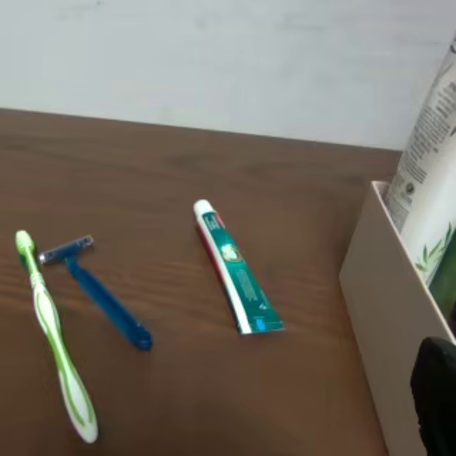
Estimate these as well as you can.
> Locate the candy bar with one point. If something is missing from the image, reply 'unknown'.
unknown
> Locate the toothbrush and estimate the distance from the camera (cm). If something is missing from the image, reply 'unknown'.
(54, 342), 28.7 centimeters
